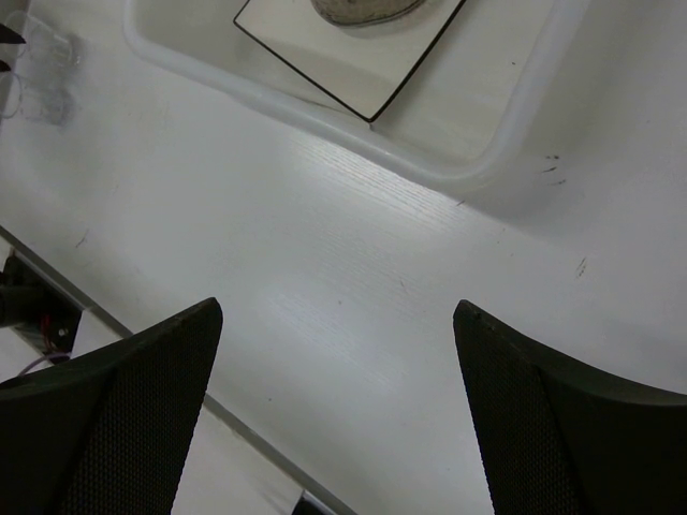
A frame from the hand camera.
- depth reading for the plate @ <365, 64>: 417 millimeters
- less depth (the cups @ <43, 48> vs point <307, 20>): point <307, 20>
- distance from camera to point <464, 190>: 277 millimeters
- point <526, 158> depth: 373 millimeters
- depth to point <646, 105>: 335 millimeters
